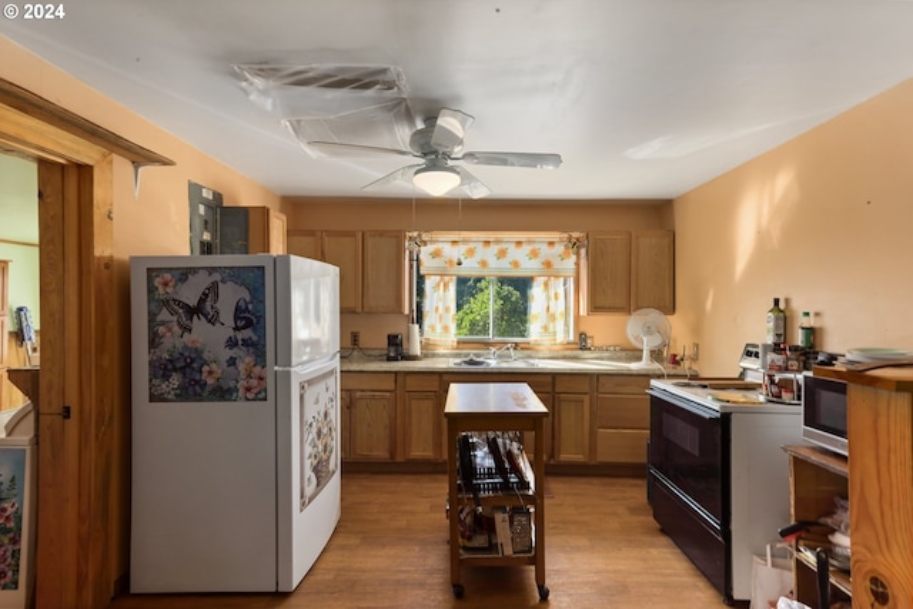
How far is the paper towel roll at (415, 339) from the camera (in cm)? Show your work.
Edge pixels: (415, 323), (414, 356)
Actual size: about 30.5 cm
Size in the image = sqrt((415 - 414)^2 + (356 - 323)^2) = 33 px
Focal length: about 430 px
Depth = focal length * actual size / size in the image = 430 * 30.5 / 33 = 397.4 cm
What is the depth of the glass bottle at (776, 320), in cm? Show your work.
Edge pixels: (776, 297), (776, 344)
Actual size: about 26.7 cm
Size in the image = 344 - 297 = 47 px
Depth = focal length * actual size / size in the image = 430 * 26.7 / 47 = 244.3 cm
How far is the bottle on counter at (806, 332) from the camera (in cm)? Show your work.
Edge pixels: (806, 310), (806, 348)
Actual size: about 19.8 cm
Size in the image = 348 - 310 = 38 px
Depth = focal length * actual size / size in the image = 430 * 19.8 / 38 = 224.1 cm
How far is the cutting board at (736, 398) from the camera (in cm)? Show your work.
Edge pixels: (711, 396), (758, 397)
Actual size: about 23.3 cm
Size in the image = sqrt((758 - 711)^2 + (397 - 396)^2) = 47 px
Depth = focal length * actual size / size in the image = 430 * 23.3 / 47 = 213.2 cm
